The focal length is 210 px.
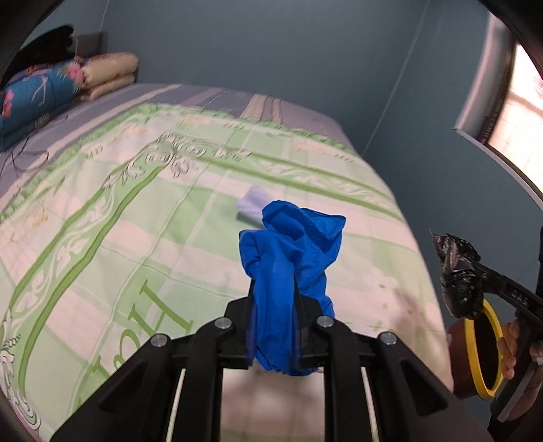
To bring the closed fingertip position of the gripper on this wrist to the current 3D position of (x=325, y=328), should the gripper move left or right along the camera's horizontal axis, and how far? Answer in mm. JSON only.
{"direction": "right", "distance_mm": 21}

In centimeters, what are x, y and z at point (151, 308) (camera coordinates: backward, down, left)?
(-19.0, 8.4, 13.1)

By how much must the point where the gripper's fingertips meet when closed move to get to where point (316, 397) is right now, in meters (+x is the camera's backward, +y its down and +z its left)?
(-0.034, 0.139, -0.048)

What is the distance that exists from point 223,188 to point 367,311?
0.313 metres

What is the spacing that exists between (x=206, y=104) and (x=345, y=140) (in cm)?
73.9

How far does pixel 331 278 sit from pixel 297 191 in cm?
20.2

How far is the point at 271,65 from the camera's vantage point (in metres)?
1.148

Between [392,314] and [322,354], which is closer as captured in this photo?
[322,354]

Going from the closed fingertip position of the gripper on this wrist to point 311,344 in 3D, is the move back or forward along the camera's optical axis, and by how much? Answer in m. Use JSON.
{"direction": "back", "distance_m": 0.064}

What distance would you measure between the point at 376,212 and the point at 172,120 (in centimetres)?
63.0

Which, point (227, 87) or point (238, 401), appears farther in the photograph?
point (227, 87)

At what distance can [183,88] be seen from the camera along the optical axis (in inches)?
44.01

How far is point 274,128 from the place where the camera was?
624mm

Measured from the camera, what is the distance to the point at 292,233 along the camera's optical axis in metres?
0.136

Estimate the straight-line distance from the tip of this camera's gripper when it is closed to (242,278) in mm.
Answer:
132

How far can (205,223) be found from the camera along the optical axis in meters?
0.302

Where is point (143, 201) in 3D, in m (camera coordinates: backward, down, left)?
(-0.297, -0.050, 0.212)

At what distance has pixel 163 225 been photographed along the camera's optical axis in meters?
0.280

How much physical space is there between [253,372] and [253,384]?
0.042 ft

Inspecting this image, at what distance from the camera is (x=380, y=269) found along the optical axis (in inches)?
12.37

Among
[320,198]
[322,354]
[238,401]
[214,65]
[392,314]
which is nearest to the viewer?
[322,354]

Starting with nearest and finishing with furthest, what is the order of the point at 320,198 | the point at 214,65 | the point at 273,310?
the point at 273,310, the point at 320,198, the point at 214,65

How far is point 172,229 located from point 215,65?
1.542 m

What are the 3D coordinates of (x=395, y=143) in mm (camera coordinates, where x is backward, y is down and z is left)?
(-1100, -577, -816)

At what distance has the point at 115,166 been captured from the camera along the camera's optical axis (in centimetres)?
33.1

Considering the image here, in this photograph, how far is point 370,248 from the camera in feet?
1.127

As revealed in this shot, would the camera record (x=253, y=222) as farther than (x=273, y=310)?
Yes
